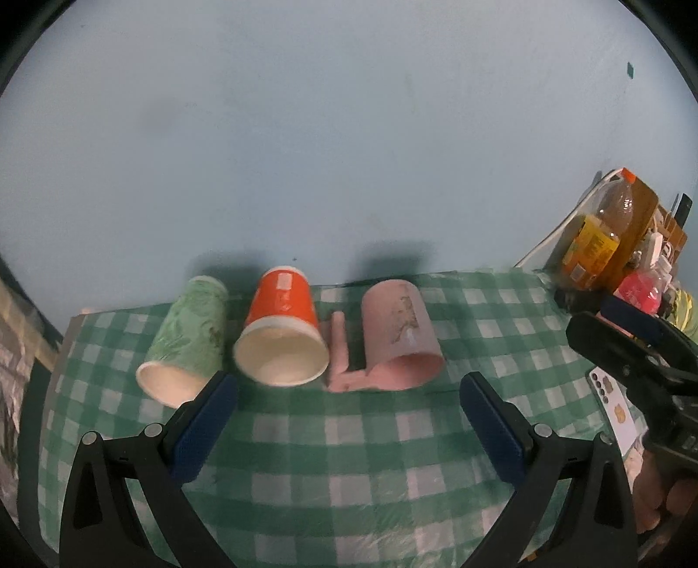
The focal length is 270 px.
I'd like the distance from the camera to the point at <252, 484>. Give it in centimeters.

The depth is 18.3 centimeters.

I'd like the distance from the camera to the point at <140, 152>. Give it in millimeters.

Looks like 175 millimeters.

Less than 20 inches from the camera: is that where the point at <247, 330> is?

Yep

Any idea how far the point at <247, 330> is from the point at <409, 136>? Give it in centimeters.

I get 23.6 centimeters.

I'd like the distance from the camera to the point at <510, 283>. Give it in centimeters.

It's about 38.5 centimeters away.

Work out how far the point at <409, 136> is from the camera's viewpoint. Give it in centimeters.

It's roughly 22.8 centimeters from the lens.

